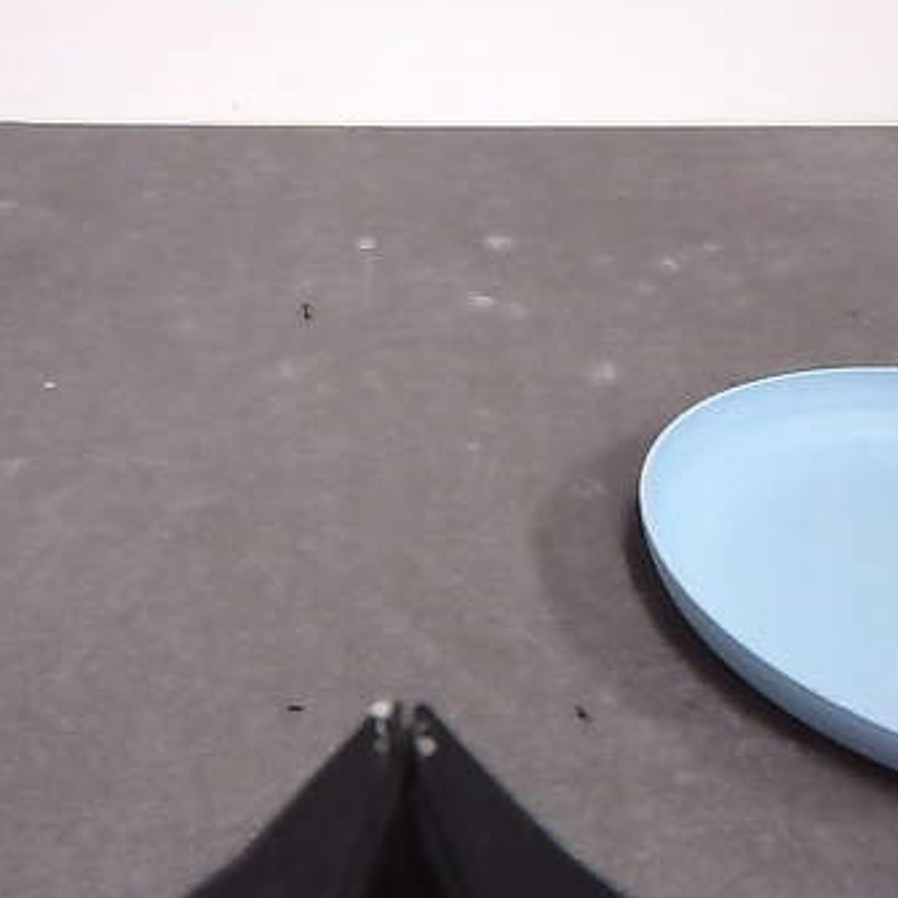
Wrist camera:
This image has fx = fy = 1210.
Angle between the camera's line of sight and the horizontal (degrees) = 30
